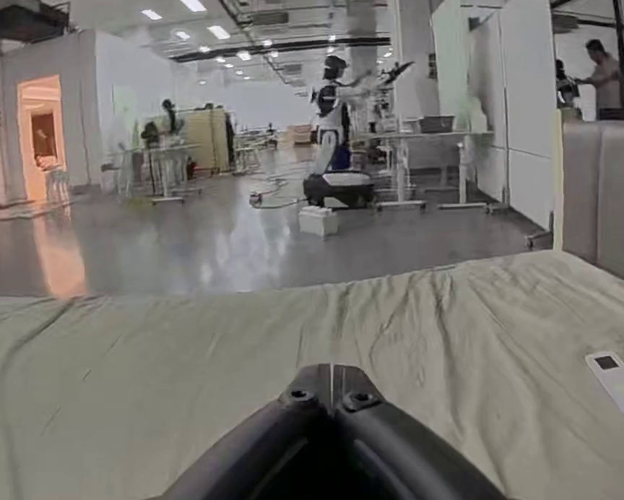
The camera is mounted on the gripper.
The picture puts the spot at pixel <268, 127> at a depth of 7.1 m.
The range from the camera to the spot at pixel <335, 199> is 4.0 m.
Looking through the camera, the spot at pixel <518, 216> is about 3.2 m away.
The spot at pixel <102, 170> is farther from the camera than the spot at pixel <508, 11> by 3.8 m.
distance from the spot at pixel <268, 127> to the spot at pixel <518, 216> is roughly 5.1 m
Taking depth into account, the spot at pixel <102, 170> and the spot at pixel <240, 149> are 2.5 m apart.
